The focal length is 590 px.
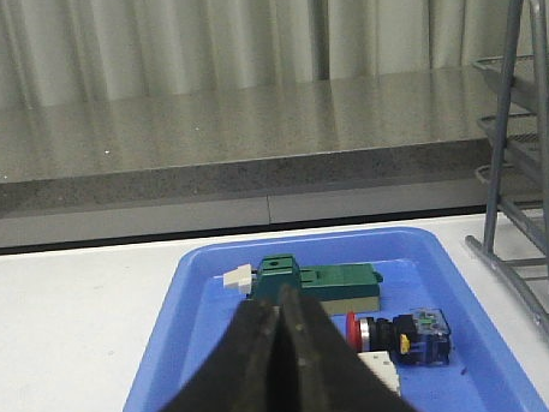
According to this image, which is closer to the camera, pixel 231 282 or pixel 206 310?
pixel 231 282

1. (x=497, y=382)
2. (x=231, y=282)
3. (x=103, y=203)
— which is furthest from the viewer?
(x=103, y=203)

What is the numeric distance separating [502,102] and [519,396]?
258mm

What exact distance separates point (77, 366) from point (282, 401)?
1.463 feet

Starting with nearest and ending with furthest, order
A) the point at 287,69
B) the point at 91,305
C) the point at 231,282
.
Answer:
the point at 231,282, the point at 91,305, the point at 287,69

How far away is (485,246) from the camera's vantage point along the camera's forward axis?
1.935 ft

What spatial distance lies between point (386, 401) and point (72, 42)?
4.350ft

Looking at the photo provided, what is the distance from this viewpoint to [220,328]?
1.751 ft

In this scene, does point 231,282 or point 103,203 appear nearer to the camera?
point 231,282

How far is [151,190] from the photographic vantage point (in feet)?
2.386

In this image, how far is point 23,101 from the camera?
4.349 feet

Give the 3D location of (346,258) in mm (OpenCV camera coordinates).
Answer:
(77, 56, 625)

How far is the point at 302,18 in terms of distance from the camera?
1.188 metres

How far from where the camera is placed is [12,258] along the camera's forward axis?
2.444 ft

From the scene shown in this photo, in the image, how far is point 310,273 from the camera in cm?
54.6

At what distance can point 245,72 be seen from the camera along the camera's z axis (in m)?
1.225

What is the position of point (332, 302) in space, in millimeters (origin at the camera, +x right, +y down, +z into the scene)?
(51, 86, 526)

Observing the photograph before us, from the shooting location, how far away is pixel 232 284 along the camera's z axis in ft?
1.744

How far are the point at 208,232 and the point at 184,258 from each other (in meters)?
0.139

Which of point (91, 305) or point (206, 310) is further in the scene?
point (91, 305)

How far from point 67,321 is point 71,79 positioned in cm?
84.0

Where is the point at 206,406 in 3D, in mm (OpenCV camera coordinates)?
(-9, 26, 76)

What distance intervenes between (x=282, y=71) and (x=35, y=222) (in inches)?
26.60
